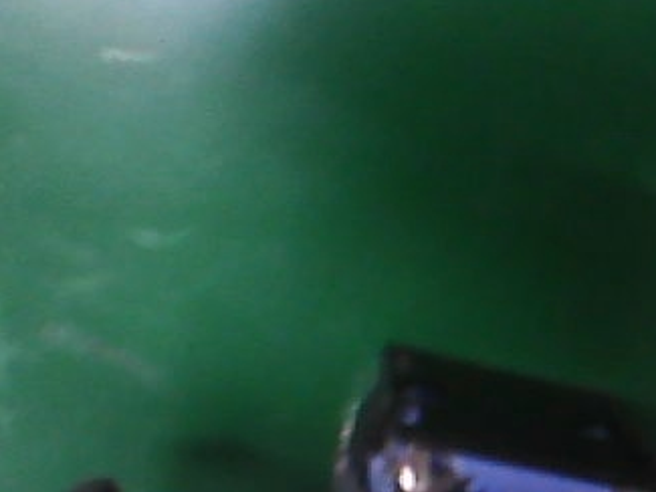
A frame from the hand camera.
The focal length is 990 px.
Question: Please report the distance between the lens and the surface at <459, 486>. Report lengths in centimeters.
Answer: Looks like 10.6 centimeters.

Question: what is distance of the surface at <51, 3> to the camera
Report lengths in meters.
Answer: Estimated at 0.121 meters.

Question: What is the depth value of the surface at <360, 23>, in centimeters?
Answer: Estimated at 11.9 centimeters.

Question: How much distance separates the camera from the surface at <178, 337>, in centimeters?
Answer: Roughly 12.9 centimeters.

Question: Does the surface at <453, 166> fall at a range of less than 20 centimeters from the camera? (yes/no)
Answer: yes

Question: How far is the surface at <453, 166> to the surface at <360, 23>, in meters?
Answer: It comes to 0.020 meters.

